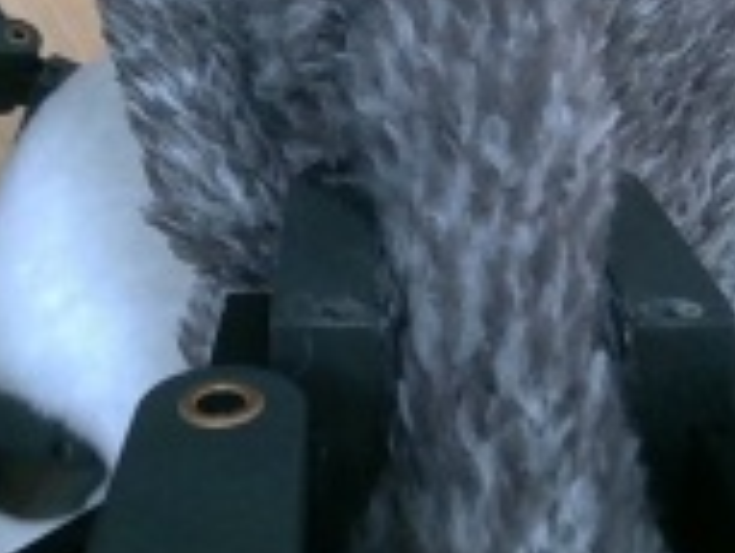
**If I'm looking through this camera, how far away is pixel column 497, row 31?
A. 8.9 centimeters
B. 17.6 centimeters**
A.

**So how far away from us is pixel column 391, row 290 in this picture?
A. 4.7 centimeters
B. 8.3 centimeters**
B.

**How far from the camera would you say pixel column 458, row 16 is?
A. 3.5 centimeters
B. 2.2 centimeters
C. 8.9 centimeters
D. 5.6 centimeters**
C.

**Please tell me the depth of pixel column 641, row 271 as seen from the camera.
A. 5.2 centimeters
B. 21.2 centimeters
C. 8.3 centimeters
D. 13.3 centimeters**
C.

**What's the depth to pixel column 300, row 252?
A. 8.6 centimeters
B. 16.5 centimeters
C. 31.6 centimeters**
A.

